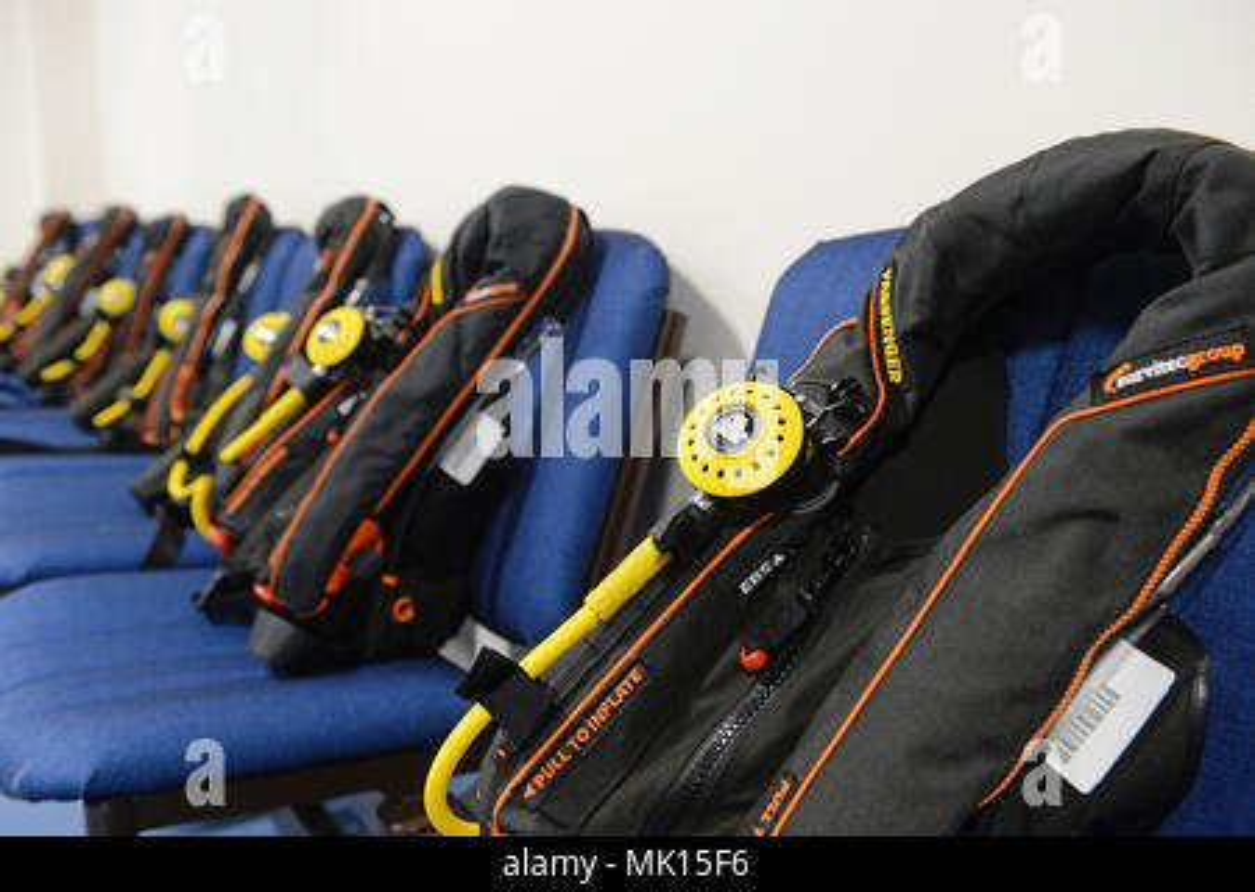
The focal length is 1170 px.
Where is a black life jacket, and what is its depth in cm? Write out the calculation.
Location: (380, 450)
Opposite edges: (274, 662), (553, 199)
Span in the image = sqrt((553 - 274)^2 + (662 - 199)^2) = 541 px
True span ≈ 45.4 cm
Depth = focal length * true span / span in the image = 1170 * 45.4 / 541 = 98.2 cm
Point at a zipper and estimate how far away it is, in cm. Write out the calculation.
Location: (746, 703)
Opposite edges: (659, 834), (860, 536)
Span in the image = sqrt((860 - 659)^2 + (834 - 536)^2) = 359 px
True span ≈ 20.4 cm
Depth = focal length * true span / span in the image = 1170 * 20.4 / 359 = 66.5 cm
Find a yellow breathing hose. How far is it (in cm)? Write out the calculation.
Location: (534, 667)
Opposite edges: (425, 806), (653, 542)
Span in the image = sqrt((653 - 425)^2 + (806 - 542)^2) = 349 px
True span ≈ 20.8 cm
Depth = focal length * true span / span in the image = 1170 * 20.8 / 349 = 69.7 cm
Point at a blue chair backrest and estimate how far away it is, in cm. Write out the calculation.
Location: (570, 483)
Opposite edges: (508, 636), (642, 241)
Span in the image = sqrt((642 - 508)^2 + (636 - 241)^2) = 417 px
True span ≈ 34.9 cm
Depth = focal length * true span / span in the image = 1170 * 34.9 / 417 = 97.9 cm
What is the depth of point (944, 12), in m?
0.815
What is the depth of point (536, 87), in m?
1.209
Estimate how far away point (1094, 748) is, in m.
0.555
